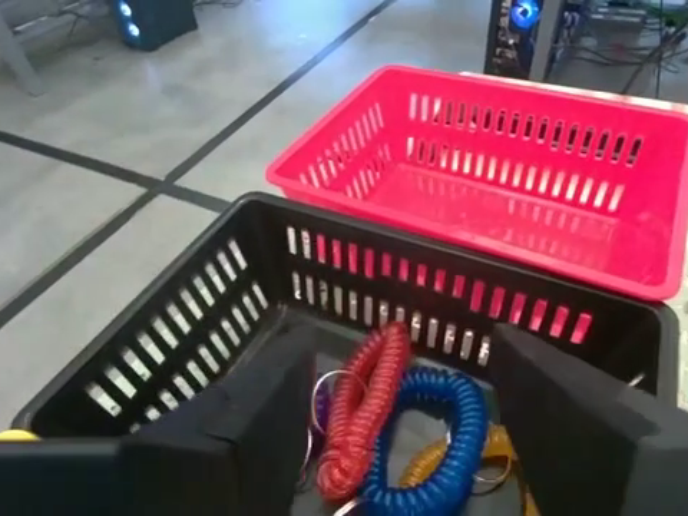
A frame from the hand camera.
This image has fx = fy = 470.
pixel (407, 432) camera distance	0.166 m.
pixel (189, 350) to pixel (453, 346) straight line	0.098 m.
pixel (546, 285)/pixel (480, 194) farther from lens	Pixel (480, 194).
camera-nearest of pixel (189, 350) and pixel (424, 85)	Pixel (189, 350).
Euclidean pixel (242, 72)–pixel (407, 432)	2.696 m.
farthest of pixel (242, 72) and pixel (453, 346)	Pixel (242, 72).
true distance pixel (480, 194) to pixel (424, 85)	0.066 m.
